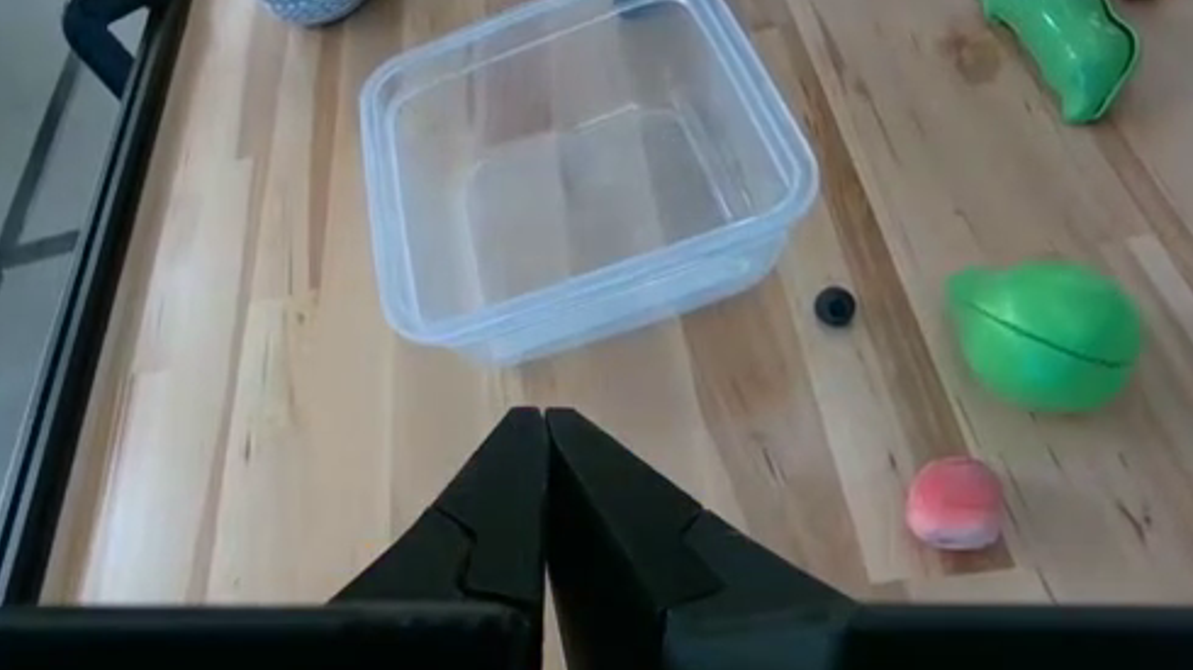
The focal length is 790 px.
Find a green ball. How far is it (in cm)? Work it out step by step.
Location: (1048, 325)
Edge pixels: (1044, 261), (1044, 410)
Span in the image = 410 - 261 = 149 px
Physical span: about 4.8 cm
Distance from the camera = focal length * physical span / span in the image = 790 * 4.8 / 149 = 25.4 cm
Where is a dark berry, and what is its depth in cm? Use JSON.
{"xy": [836, 303], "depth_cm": 30.7}
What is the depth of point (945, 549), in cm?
25.6
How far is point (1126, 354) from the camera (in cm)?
24.1
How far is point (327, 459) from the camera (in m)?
0.354
